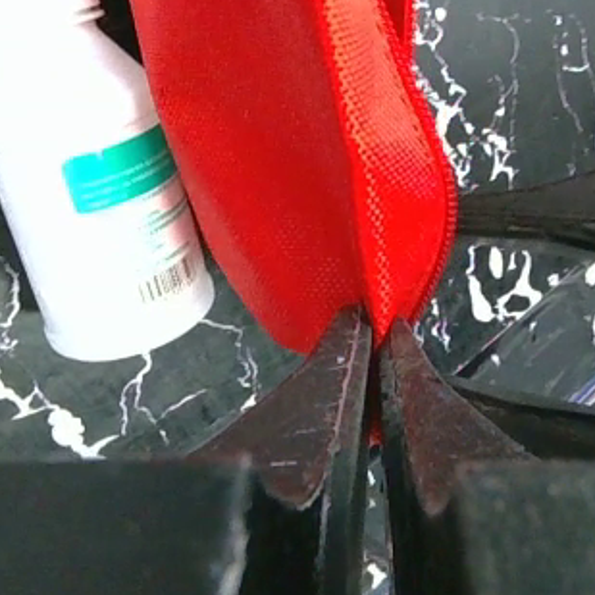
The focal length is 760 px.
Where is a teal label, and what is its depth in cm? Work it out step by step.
Position in the image: (129, 168)
Edges: (110, 148), (129, 198)
Span in the image = √((129 − 110)² + (198 − 148)²) = 53 px
True span ≈ 1.3 cm
Distance = focal length × true span / span in the image = 760 × 1.3 / 53 = 18.6 cm
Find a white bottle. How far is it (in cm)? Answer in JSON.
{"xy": [64, 129], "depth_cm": 17.0}
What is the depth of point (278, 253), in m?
0.158
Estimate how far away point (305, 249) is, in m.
0.149
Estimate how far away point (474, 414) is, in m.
0.092
